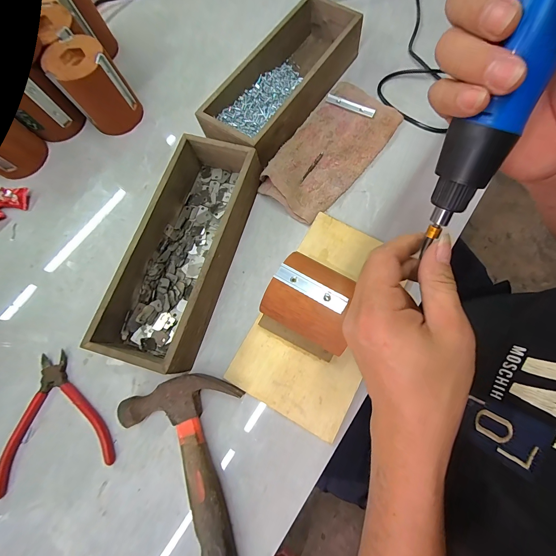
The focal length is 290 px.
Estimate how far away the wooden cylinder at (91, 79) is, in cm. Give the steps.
Opposite edges: (55, 42), (135, 127)
True size ≈ 16.9 cm
Size in the image = sqrt((135 - 55)^2 + (127 - 42)^2) = 117 px
Depth = focal length * true size / size in the image = 290 * 16.9 / 117 = 41.9 cm
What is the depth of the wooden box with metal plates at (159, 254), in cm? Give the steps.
Opposite edges: (218, 141), (133, 365)
True size ≈ 30.1 cm
Size in the image = sqrt((218 - 133)^2 + (365 - 141)^2) = 240 px
Depth = focal length * true size / size in the image = 290 * 30.1 / 240 = 36.4 cm
